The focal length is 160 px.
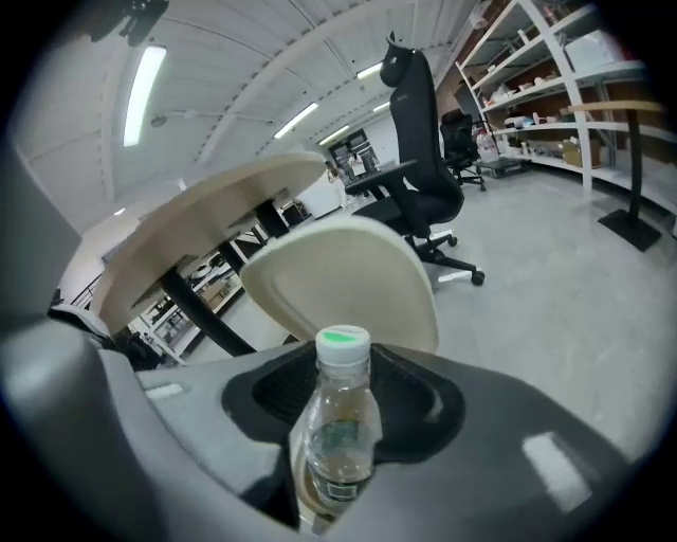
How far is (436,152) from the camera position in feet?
1.408

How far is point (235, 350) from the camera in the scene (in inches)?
17.90

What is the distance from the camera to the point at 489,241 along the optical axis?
77.5 centimetres

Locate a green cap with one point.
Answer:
(344,342)

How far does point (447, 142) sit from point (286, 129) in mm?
3071

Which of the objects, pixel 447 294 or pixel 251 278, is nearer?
pixel 251 278

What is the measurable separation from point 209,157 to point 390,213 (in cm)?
391.1

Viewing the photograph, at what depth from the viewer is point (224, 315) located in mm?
2069

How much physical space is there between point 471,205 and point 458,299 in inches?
45.01

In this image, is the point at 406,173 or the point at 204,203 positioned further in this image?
the point at 406,173

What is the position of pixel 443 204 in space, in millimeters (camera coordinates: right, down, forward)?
(359, -234, 500)

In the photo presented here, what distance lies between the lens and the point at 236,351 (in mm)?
457

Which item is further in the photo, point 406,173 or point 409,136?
point 409,136

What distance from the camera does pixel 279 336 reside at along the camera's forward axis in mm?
1134

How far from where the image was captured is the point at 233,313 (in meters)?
1.972

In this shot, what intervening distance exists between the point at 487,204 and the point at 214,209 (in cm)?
178.1

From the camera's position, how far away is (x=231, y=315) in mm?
1950

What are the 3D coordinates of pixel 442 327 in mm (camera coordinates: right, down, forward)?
(405, 237, 577)
